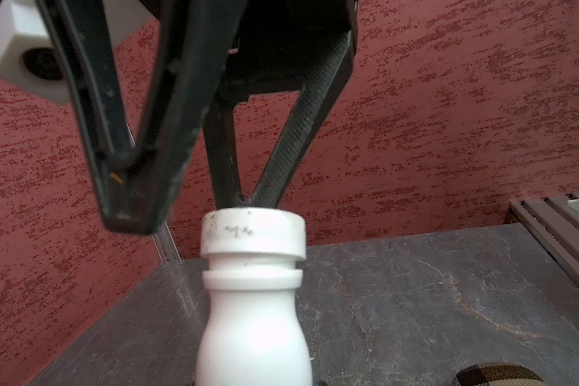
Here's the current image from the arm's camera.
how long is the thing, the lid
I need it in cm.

The span of the lid along its longest direction is 2.9 cm.

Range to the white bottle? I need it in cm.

The distance from the camera to the white bottle is 7.6 cm.

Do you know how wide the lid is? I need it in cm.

The estimated width of the lid is 1.1 cm.

